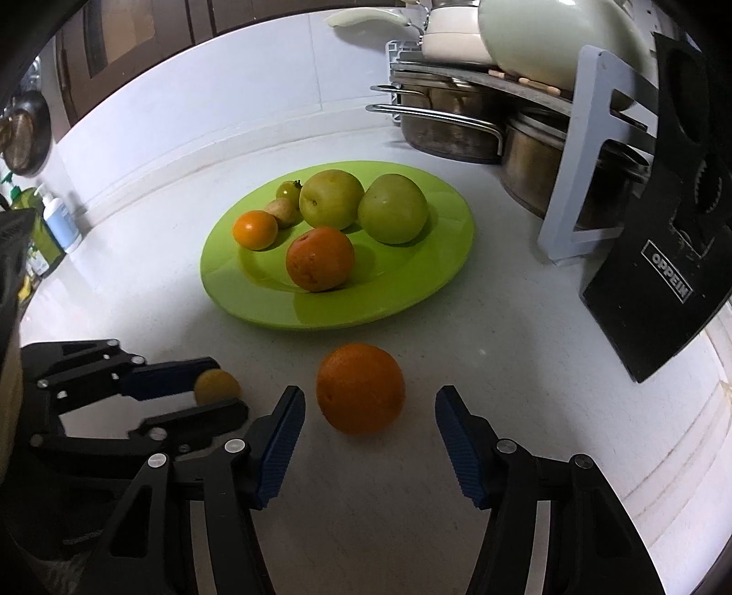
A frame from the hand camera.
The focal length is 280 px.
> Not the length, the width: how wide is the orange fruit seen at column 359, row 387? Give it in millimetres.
~37 millimetres
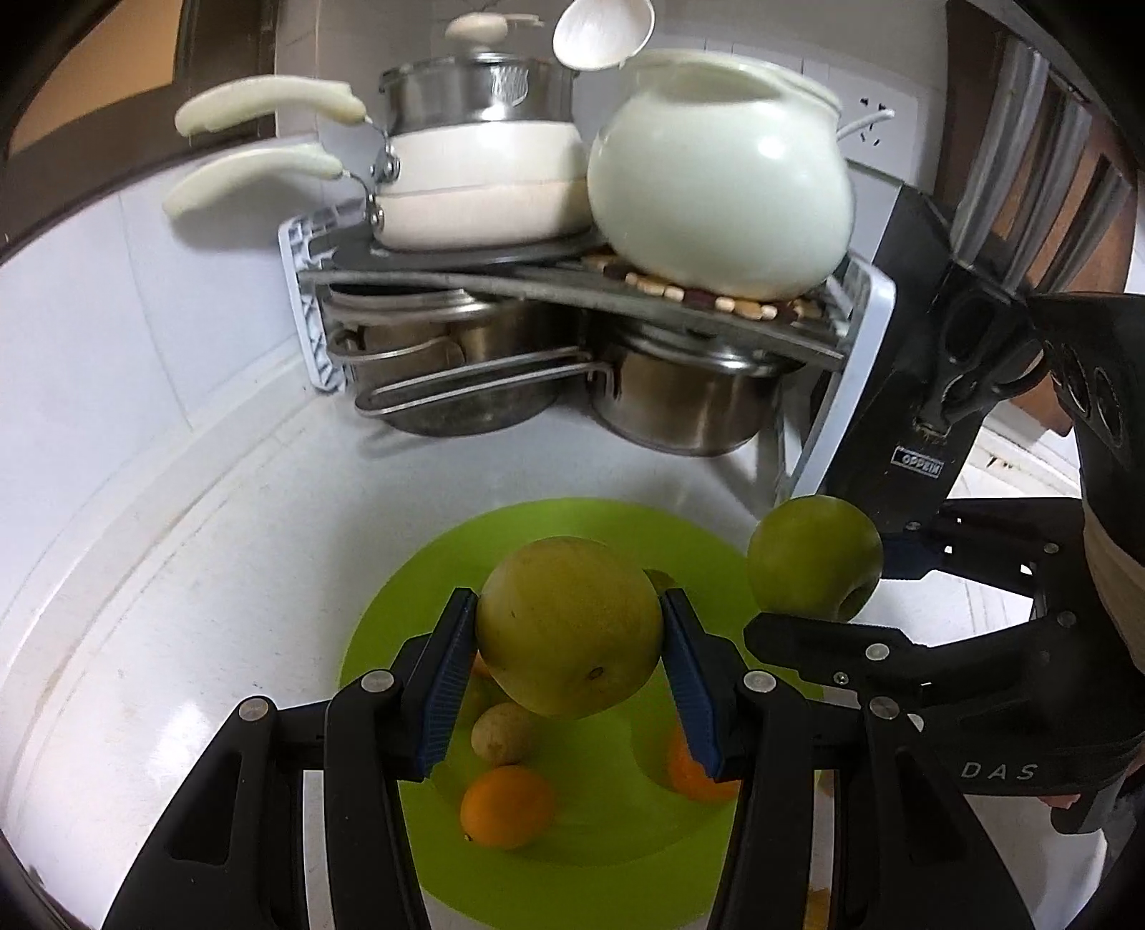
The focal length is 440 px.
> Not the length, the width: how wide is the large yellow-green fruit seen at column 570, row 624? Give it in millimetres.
~46 millimetres
